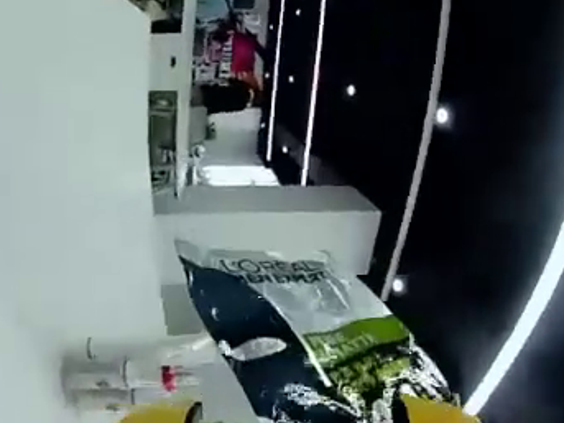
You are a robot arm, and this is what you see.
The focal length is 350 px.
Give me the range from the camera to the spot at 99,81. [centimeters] 48.8
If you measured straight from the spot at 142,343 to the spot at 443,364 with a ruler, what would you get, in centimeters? 291.0
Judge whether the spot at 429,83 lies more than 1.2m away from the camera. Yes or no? Yes
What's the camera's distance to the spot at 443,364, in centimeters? 254.5
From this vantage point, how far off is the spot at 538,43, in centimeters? 155.2
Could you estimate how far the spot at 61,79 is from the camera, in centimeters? 33.7
